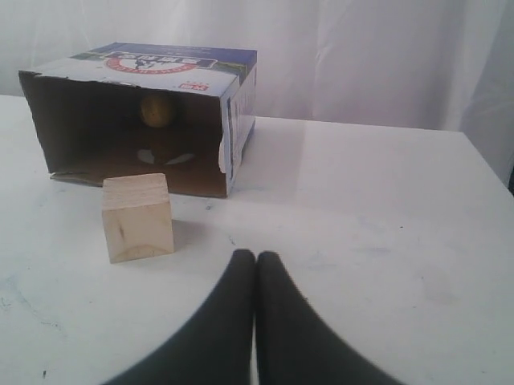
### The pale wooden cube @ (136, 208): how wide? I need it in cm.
I'd estimate 6.0cm.

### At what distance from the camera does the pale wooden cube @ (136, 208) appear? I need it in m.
I'd estimate 0.364m.

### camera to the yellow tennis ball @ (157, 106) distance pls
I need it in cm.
It's roughly 62.3cm from the lens.

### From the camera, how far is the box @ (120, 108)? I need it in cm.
Somewhere near 64.0cm.

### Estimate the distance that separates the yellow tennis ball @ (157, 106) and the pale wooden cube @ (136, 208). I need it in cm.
Roughly 29.8cm.

